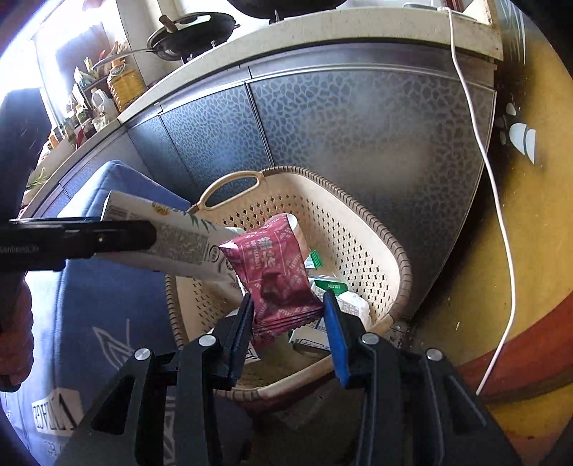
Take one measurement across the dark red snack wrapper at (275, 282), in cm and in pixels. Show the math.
Real size ≈ 6.2 cm
Opposite edges: (256, 228), (292, 329)
Apparent size = √((292 − 256)² + (329 − 228)²) = 107 px
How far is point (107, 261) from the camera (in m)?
0.189
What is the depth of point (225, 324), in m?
0.089
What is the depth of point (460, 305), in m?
0.243
